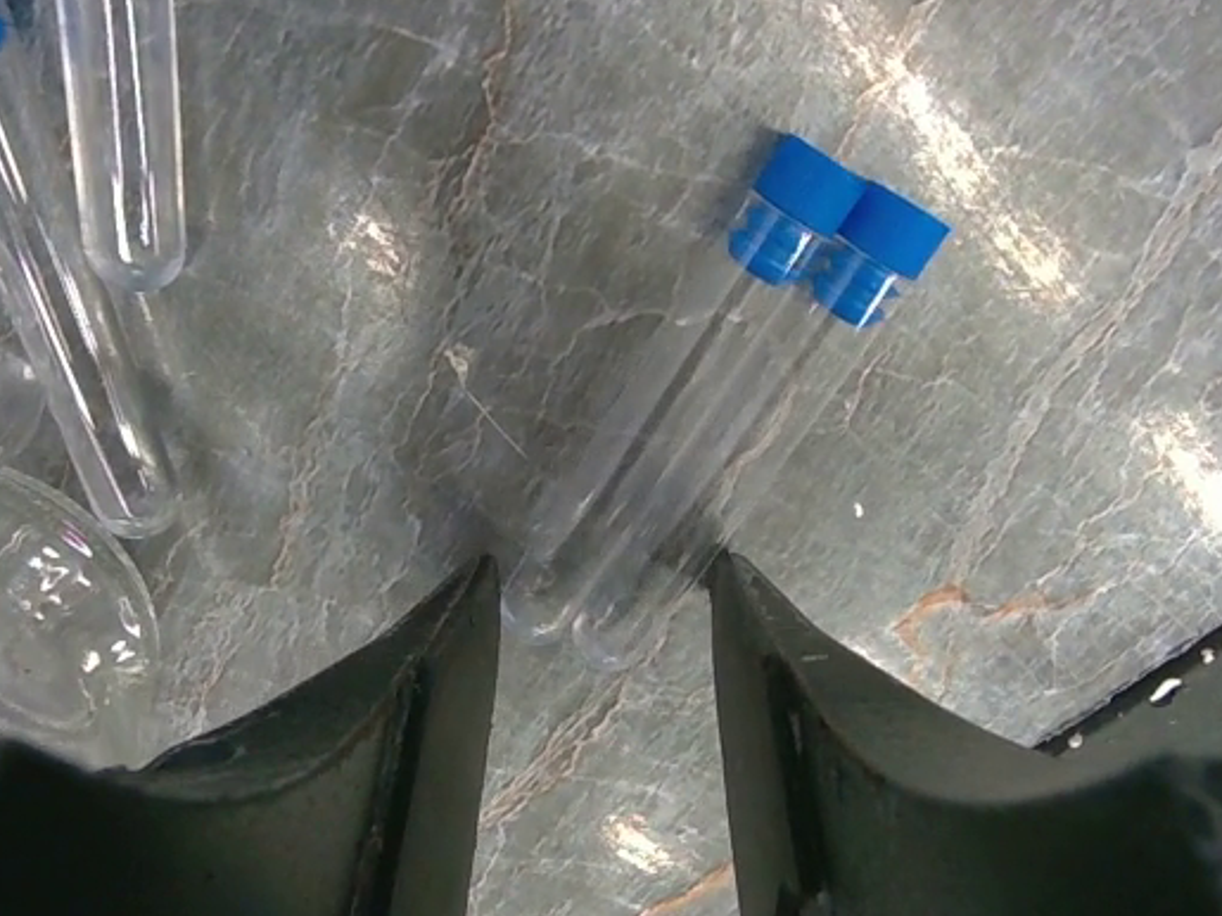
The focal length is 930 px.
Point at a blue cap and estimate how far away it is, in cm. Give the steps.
Position in the image: (888, 224)
Opposite edges: (854, 205), (931, 257)
Apparent size = √((931 - 854)² + (257 - 205)²) = 93 px
Physical size ≈ 1.3 cm
Distance = focal length × physical size / apparent size = 930 × 1.3 / 93 = 13.0 cm
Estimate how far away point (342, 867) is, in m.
0.064
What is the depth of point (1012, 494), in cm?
14.8
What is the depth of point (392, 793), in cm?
7.8
